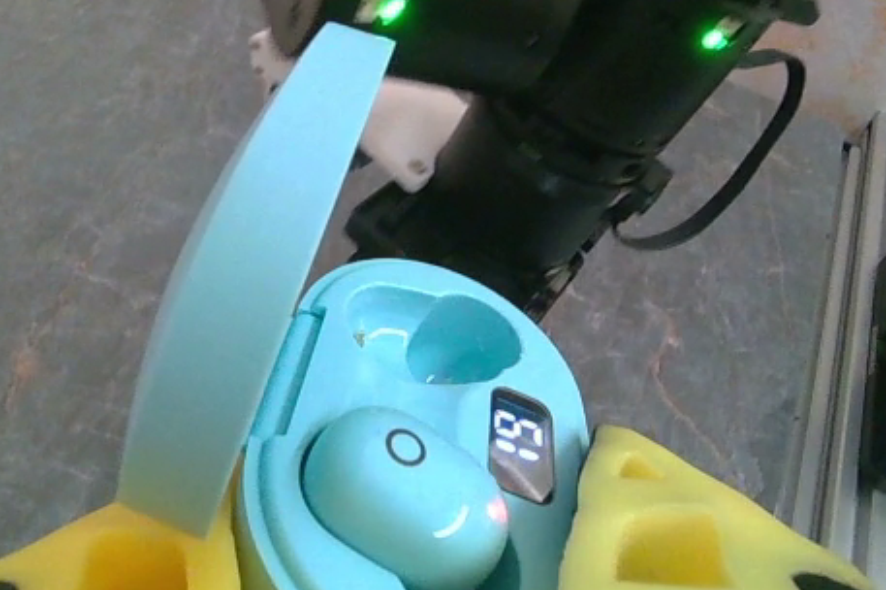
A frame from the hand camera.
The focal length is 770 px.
> Width of the light-blue earbud near (406, 495) please.
1.4 centimetres
> what's the real distance the lid near (241, 270) to the light-blue earbud near (406, 495)
2.7 centimetres
> What size is the light-blue earbud near (406, 495) along its longest edge?
2.1 centimetres
